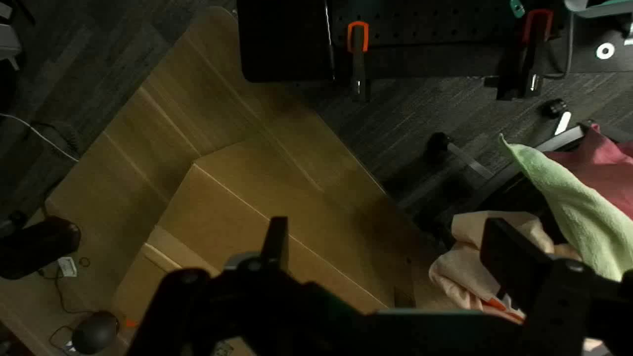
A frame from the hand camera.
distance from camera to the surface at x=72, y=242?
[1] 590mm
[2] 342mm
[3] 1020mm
[3]
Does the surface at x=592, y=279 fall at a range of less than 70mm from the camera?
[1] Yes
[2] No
[2]
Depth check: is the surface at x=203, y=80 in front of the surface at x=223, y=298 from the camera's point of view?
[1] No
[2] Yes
[1]
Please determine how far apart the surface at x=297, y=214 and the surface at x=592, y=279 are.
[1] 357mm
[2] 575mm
[2]
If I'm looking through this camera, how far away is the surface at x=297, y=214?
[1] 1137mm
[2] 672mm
[2]
